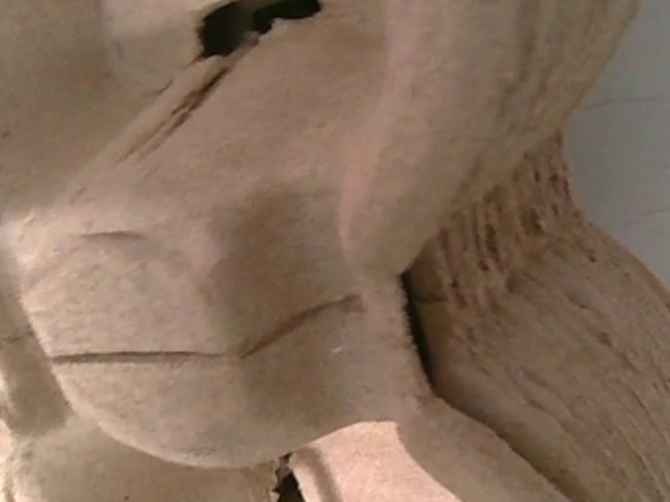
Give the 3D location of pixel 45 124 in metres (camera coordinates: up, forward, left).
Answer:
(0.017, 0.108, 0.038)

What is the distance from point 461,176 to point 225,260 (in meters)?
0.025

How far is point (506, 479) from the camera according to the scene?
73mm

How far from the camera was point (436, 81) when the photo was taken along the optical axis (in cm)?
6.8

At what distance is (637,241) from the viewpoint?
0.153 meters

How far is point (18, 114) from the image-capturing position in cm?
10.7

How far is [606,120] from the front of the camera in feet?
0.484

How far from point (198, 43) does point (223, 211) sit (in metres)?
0.040

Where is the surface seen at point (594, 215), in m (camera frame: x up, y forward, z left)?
(0.007, 0.156, -0.054)

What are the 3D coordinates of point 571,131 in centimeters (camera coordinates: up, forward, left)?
(2.4, 15.2, -4.8)

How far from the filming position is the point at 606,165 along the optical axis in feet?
0.494

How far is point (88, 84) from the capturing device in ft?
0.364

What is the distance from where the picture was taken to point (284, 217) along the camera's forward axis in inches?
3.21

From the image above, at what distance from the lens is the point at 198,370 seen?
8.4 cm

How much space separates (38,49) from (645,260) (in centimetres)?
11.6

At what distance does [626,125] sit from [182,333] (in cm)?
10.2
